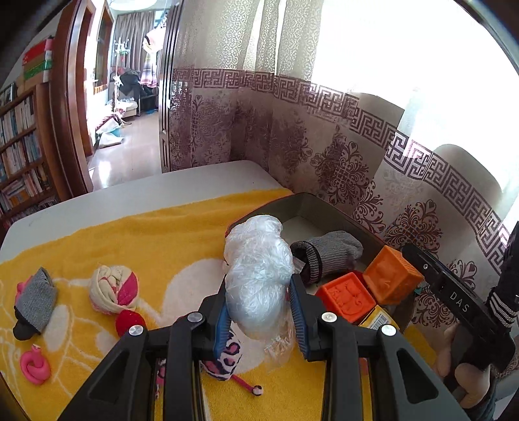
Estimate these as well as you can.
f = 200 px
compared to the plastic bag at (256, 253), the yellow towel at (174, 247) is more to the left in this shot.
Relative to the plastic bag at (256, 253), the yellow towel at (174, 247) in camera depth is farther.
